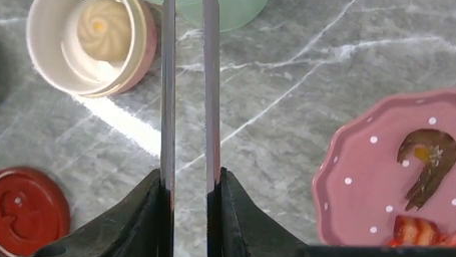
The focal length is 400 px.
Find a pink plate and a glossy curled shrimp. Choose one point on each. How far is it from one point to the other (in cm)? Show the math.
Pink plate: pixel (362, 185), depth: about 36.4 cm
Glossy curled shrimp: pixel (437, 152), depth: about 34.0 cm
Offset in the image plane: about 6.5 cm
Depth offset = 36.4 - 34.0 = 2.4 cm
Straight-line distance = sqrt(offset in the image plane^2 + depth offset^2) = sqrt(6.5^2 + 2.4^2) = 6.9 cm
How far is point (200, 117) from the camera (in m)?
0.398
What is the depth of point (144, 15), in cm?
35.6
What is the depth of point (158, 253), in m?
0.124
